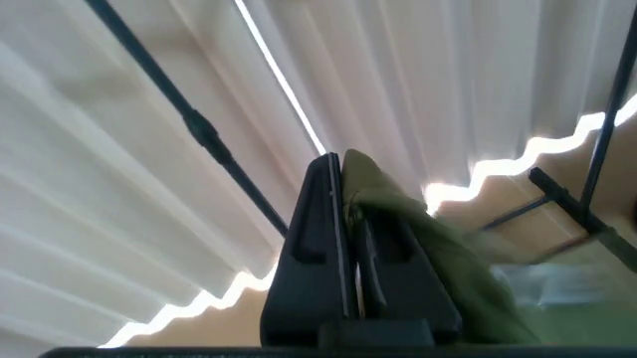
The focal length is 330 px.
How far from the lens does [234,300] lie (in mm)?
1327

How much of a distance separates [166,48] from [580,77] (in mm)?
1127

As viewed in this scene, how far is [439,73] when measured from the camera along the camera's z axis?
0.850 metres

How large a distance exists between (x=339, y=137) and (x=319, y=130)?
0.074 m

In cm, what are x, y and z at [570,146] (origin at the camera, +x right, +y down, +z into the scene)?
(91.0, -10.6, 114.1)

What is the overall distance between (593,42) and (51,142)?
141.0cm

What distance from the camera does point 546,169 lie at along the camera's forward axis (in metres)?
1.122

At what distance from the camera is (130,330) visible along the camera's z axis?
1379 mm

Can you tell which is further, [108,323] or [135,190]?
[108,323]

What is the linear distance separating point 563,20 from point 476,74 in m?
0.235

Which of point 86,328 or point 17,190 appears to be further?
point 86,328

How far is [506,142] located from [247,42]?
89.8 cm

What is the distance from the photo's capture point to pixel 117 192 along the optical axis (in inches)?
36.11

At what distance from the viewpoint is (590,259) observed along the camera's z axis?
911 millimetres

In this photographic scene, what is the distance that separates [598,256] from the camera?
2.969ft

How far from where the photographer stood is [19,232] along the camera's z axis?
902mm

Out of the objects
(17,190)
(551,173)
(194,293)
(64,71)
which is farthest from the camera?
(194,293)

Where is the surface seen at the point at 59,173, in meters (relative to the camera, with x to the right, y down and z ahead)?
(-0.634, -0.008, 0.824)

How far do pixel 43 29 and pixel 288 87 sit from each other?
47.2 centimetres

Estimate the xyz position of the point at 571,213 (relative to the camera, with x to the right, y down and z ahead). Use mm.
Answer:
(801, 113, 999)

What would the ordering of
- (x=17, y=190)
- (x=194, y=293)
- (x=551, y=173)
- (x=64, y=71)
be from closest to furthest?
(x=64, y=71)
(x=17, y=190)
(x=551, y=173)
(x=194, y=293)

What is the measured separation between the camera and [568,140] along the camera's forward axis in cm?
113.6

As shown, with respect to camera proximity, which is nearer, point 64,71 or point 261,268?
point 64,71
